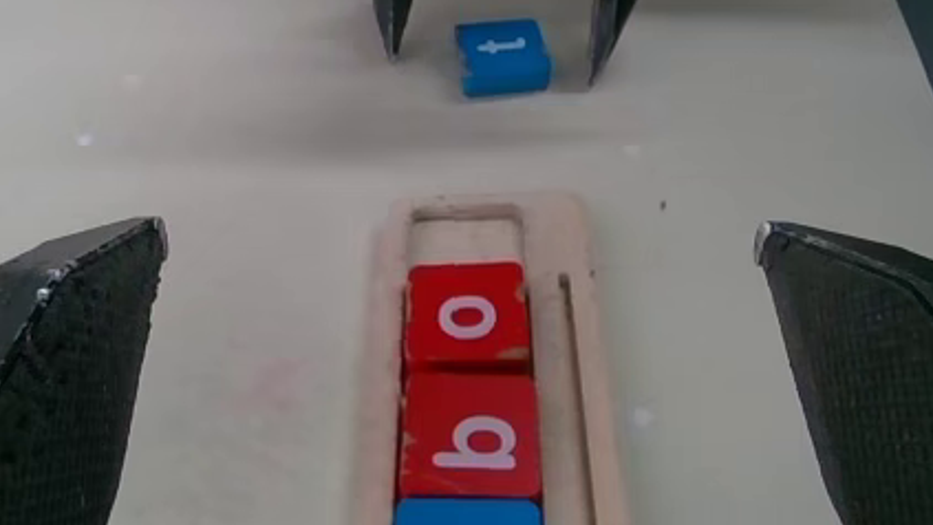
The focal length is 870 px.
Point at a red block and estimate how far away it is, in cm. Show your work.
Position in the image: (468, 424)
Endpoints: (404, 435), (537, 435)
Apparent size = 537 − 404 = 133 px
Real size ≈ 3.0 cm
Depth = focal length × real size / apparent size = 870 × 3.0 / 133 = 19.6 cm
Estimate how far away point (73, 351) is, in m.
0.075
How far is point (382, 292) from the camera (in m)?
0.234
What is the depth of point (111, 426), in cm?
8.2
